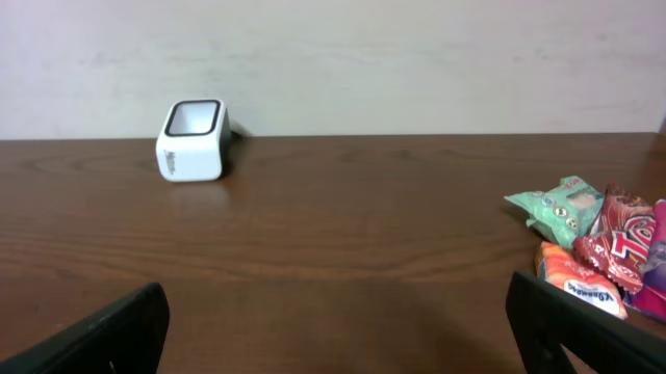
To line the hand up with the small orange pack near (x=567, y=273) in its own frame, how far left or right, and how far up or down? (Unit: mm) The sideways and vertical offset from the gripper's axis to the small orange pack near (x=567, y=273) is 186 mm right and 101 mm down.
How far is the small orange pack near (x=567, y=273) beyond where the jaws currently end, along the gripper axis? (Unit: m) The forward distance from the fingertips along the gripper's axis to the small orange pack near (x=567, y=273) is 0.14 m.
